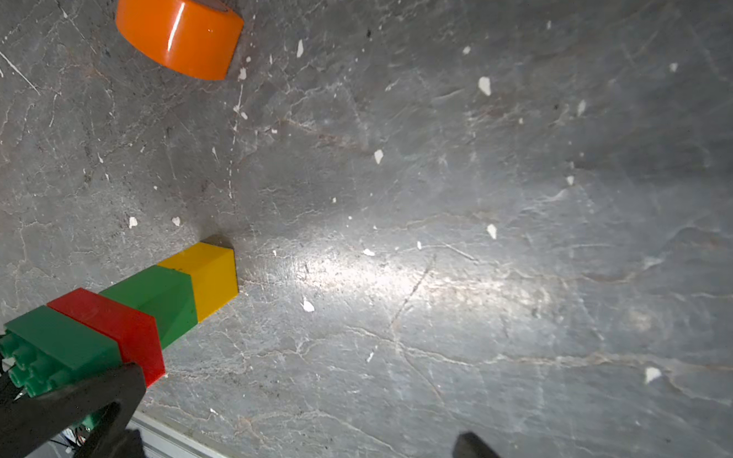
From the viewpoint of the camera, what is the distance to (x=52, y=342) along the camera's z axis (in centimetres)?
14.4

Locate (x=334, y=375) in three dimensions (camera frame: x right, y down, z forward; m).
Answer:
(-0.022, 0.087, 0.235)

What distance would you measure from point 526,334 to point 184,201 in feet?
0.701

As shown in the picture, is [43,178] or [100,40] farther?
[43,178]

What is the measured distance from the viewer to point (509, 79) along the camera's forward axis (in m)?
0.156

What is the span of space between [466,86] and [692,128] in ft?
0.236

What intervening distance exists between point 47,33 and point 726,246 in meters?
0.391

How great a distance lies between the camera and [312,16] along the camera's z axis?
0.569ft

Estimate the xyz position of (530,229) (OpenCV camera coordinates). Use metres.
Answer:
(0.066, 0.000, 0.170)

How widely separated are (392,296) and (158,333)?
12.7 cm

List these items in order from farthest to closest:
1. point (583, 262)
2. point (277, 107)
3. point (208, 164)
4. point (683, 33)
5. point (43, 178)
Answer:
1. point (43, 178)
2. point (208, 164)
3. point (277, 107)
4. point (583, 262)
5. point (683, 33)

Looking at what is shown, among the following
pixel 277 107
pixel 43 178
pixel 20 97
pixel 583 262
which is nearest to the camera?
pixel 583 262

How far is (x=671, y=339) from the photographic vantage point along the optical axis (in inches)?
6.50

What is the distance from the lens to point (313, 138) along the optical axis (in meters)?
0.191

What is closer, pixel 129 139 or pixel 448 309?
pixel 448 309

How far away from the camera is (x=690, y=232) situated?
153mm

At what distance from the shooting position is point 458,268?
0.186m

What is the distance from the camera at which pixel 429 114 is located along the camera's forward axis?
6.67 inches

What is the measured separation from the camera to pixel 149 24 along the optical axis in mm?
163

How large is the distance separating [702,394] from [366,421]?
6.13 inches

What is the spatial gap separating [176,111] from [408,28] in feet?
0.481

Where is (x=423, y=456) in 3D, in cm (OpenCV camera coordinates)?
(3.2, 12.7, 22.8)

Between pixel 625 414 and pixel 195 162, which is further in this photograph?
pixel 195 162
